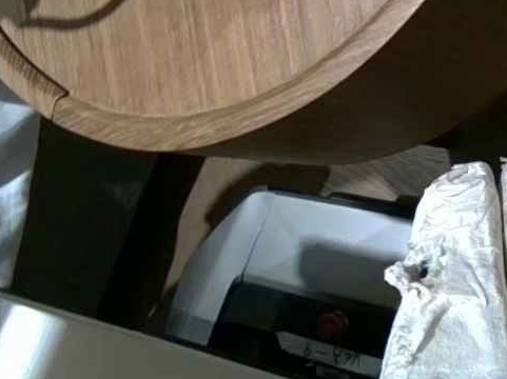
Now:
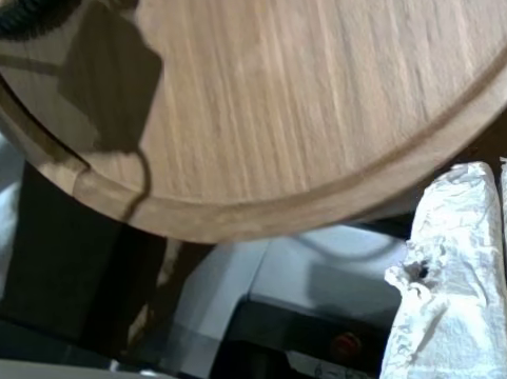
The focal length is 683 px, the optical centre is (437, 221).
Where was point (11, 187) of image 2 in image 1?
[22, 175]
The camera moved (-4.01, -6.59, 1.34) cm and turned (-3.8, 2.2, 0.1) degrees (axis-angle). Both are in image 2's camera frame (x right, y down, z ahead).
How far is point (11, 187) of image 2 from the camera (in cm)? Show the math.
Same point in image 1: (22, 175)
Lens distortion: small
With the camera's turn undone = (22, 175) rotated by (3.8, -2.2, -0.1) degrees = (-18, 128)
Parallax in y = 128 - 187 = -59 px
Pixels from centre = 128 - 221 = -93 px
Depth = (focal length * move down - pixels from centre * move ahead) / parallax = (683 * (-6.59) - (-93) * 1.34) / (-59) = (-4500.97 - (-124.62)) / (-59) = -4376.35 / (-59) = 74.2 cm
